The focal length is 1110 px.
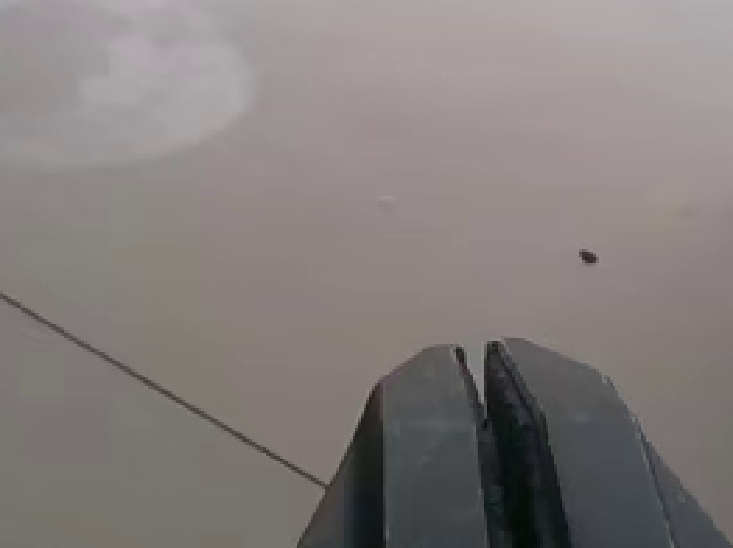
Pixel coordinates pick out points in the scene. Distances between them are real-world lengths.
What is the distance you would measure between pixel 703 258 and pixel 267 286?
4.46 inches

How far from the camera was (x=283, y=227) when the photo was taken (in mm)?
261

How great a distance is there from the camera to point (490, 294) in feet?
0.833

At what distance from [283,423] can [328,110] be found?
118 mm

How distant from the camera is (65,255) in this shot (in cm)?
24.2

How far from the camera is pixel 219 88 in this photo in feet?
1.004

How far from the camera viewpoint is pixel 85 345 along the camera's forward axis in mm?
222

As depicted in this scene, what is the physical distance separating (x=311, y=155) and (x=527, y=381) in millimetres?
209

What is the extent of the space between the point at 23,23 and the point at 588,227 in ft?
0.565

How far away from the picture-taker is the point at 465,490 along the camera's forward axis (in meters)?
0.072

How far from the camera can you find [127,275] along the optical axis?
0.240 metres

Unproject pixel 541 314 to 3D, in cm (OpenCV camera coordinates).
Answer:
(4.0, 0.9, 25.2)

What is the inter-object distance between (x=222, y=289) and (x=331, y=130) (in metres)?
0.074

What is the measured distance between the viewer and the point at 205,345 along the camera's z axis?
0.226 metres

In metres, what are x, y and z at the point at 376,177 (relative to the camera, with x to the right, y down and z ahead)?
(0.003, -0.025, 0.284)

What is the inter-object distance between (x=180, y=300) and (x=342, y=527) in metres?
0.170

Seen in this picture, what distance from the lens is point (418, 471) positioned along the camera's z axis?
0.073 metres

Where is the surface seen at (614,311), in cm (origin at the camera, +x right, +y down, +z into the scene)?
(5.8, 0.9, 25.8)
